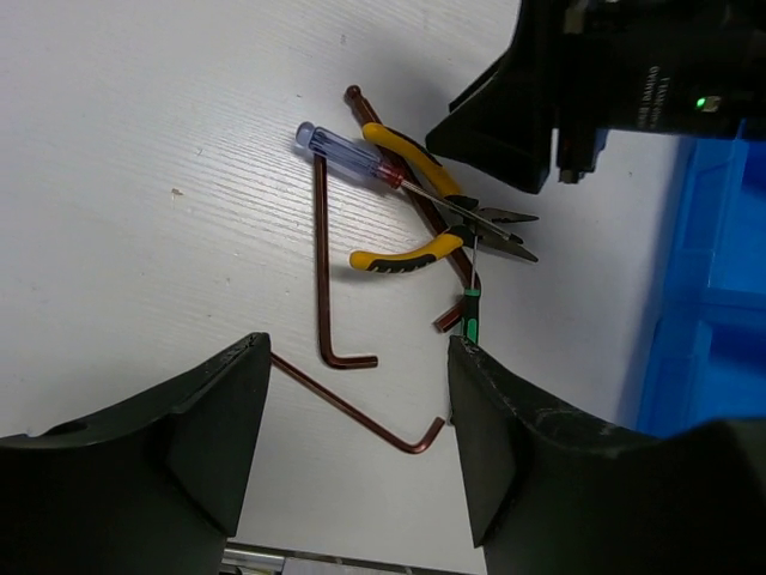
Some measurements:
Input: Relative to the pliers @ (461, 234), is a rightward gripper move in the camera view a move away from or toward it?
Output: Toward
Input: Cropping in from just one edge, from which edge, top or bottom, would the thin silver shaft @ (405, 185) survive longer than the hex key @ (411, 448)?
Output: Bottom
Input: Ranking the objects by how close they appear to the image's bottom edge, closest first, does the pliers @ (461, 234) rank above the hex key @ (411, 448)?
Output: No
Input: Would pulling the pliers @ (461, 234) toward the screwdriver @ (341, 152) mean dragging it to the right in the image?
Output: No
